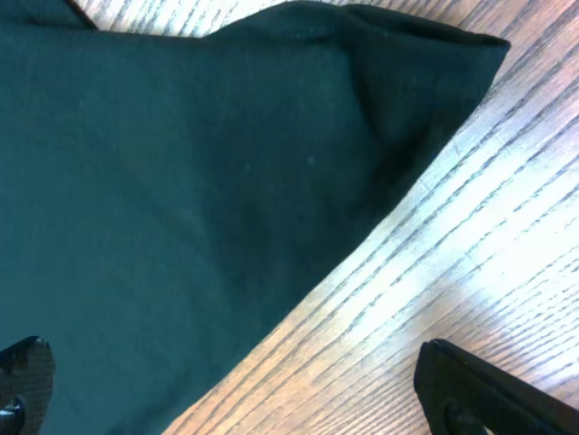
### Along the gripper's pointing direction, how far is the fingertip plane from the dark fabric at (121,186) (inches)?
around 4.2 inches

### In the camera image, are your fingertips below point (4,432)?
no

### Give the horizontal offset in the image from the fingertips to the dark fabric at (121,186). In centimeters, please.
left: 5.6 centimeters

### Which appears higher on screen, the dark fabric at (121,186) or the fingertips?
the dark fabric at (121,186)

